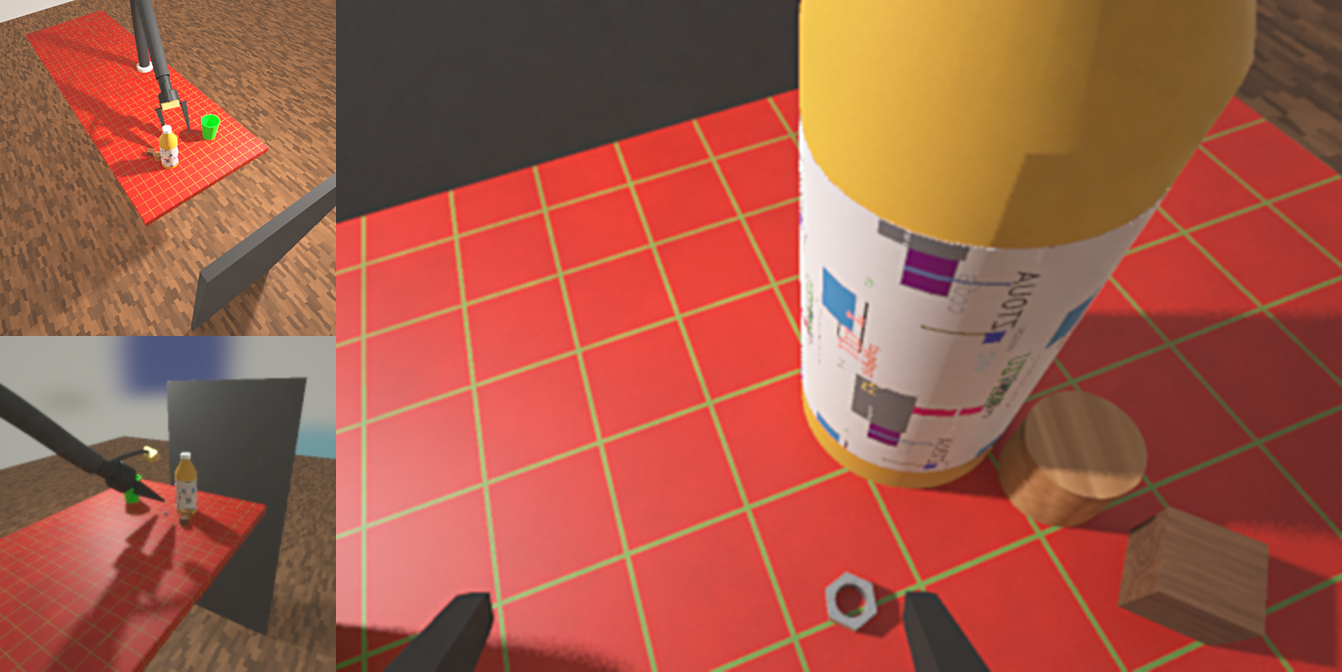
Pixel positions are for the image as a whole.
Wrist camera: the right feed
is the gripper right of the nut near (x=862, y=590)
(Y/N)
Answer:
N
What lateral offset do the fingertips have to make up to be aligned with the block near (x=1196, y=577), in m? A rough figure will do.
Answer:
Right 0.12 m
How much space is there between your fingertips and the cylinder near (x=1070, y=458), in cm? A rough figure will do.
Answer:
Roughly 11 cm
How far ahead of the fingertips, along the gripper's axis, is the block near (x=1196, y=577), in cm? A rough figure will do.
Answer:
Roughly 2 cm
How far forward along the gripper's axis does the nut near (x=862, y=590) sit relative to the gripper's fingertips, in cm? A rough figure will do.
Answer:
Roughly 4 cm
